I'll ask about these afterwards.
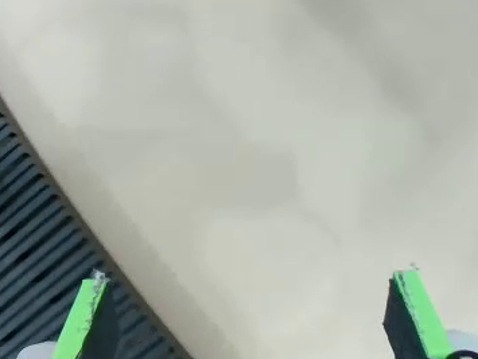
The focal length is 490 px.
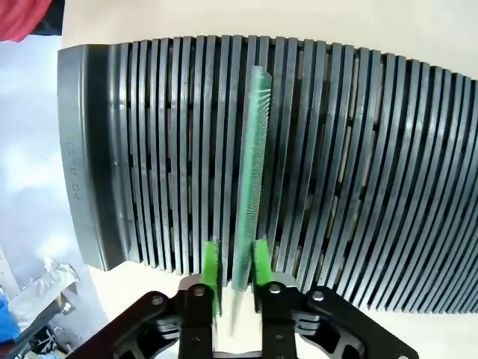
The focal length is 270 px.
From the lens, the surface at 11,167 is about 154.5 centimeters away.
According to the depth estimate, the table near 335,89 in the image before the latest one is 30.3 centimeters from the camera.
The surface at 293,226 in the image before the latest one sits 29.5 centimeters from the camera.
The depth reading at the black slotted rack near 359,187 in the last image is 14.6 centimeters.
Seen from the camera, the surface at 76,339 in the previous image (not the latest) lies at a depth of 10.8 centimeters.
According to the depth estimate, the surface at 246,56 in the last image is 14.4 centimeters from the camera.
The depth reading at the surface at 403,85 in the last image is 12.3 centimeters.
